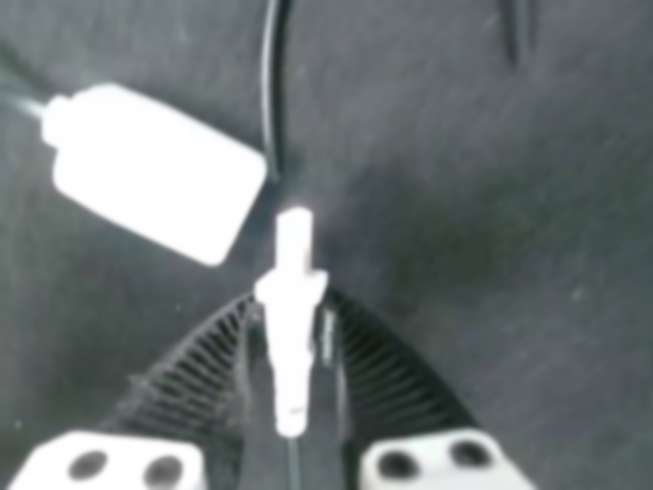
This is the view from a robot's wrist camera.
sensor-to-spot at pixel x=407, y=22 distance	0.117m
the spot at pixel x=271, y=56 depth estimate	0.122m
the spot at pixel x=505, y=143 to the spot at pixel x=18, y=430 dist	0.217m
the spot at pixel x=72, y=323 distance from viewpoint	0.166m
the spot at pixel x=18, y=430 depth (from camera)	0.193m
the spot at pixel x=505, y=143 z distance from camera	0.131m
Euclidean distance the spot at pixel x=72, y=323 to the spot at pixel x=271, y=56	0.117m
